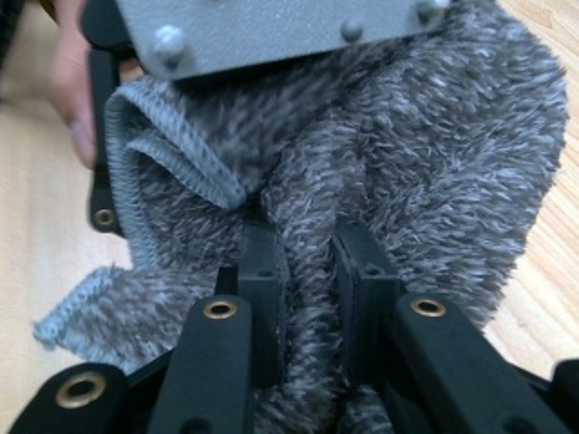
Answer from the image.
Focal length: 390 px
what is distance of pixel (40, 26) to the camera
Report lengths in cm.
28.3

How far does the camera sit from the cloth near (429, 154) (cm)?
10.0

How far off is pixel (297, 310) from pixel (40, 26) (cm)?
31.7

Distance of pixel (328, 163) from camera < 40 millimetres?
no

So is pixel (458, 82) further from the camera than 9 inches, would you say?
no

